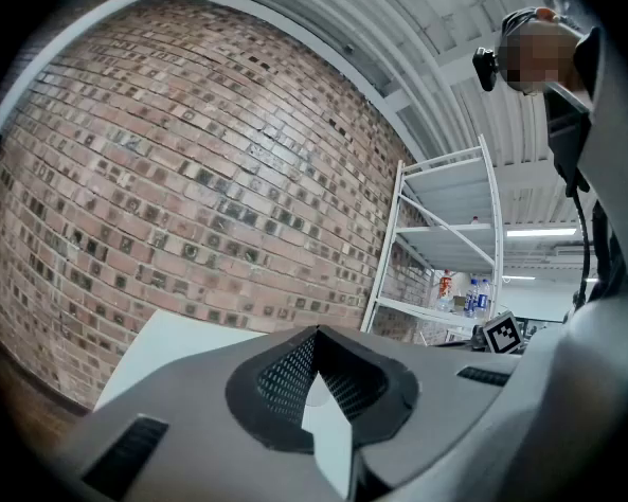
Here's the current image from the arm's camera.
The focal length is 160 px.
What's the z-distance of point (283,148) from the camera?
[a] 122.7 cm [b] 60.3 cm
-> [b]
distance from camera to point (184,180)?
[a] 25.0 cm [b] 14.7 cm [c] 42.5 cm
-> [c]
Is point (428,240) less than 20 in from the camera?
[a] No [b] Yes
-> [a]
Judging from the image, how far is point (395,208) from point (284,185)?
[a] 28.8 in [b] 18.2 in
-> [a]
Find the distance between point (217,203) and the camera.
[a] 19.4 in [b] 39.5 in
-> [a]
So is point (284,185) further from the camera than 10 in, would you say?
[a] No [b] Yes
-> [b]
